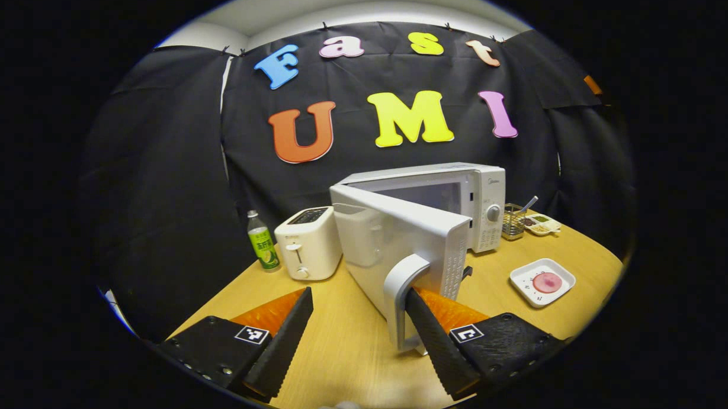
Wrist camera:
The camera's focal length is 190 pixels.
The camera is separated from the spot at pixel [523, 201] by 69.1 cm.
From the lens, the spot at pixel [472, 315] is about 8.0 cm away.
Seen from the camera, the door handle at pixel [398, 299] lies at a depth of 12.2 cm.
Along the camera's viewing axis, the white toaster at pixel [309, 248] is 38.0 cm out.
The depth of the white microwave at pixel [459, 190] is 38.0 cm.
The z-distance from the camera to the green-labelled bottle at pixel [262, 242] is 43.2 cm.
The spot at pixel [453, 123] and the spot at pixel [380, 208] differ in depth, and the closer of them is the spot at pixel [380, 208].
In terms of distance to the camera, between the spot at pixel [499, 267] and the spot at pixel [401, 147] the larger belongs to the spot at pixel [401, 147].
